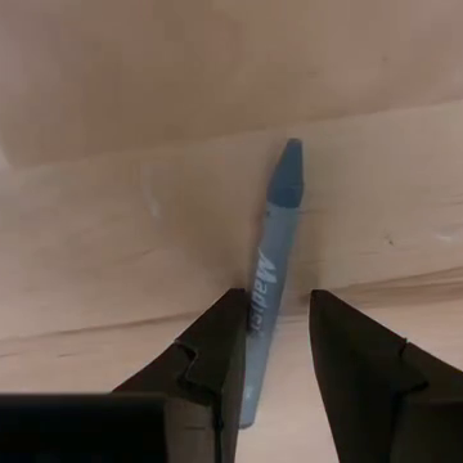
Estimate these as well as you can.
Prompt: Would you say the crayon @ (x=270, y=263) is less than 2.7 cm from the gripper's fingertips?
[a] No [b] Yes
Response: b

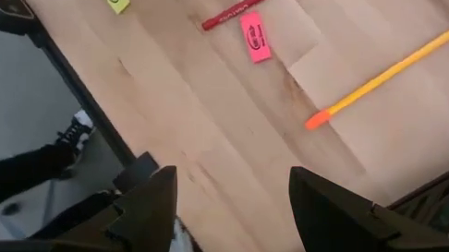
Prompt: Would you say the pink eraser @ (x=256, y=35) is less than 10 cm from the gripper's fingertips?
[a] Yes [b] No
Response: b

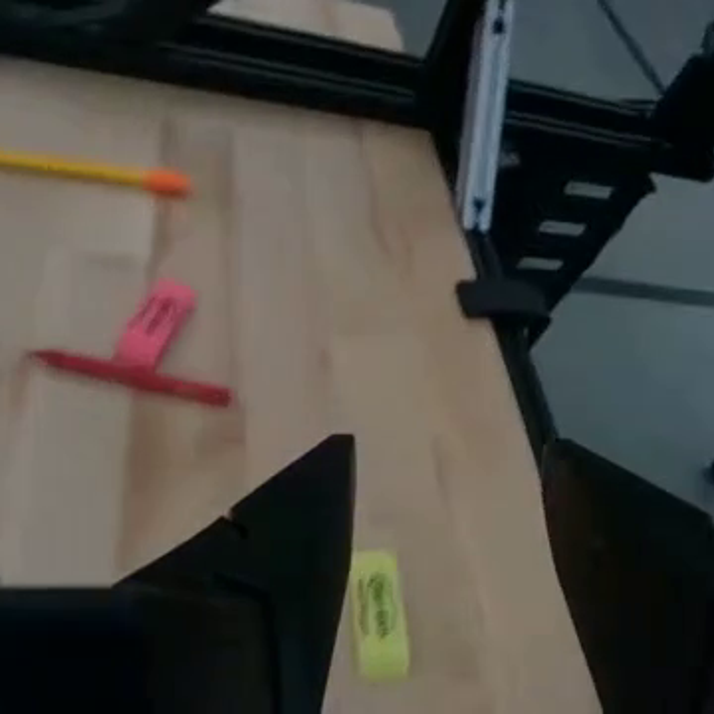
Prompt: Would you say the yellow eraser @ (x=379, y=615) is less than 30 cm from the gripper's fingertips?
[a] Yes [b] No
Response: a

